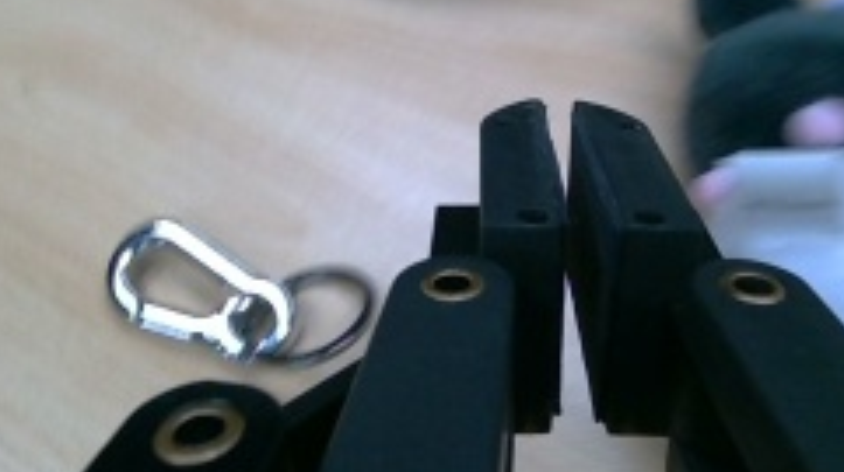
If I flick the silver carabiner sideways toward whichever left-or-right border of the image is closest, does it go right or left?
(1) right
(2) left
-> (2) left
Would the right arm have the shorter reach to the silver carabiner, if arms stood at the photo's left and right edges?
(1) no
(2) yes
-> (1) no
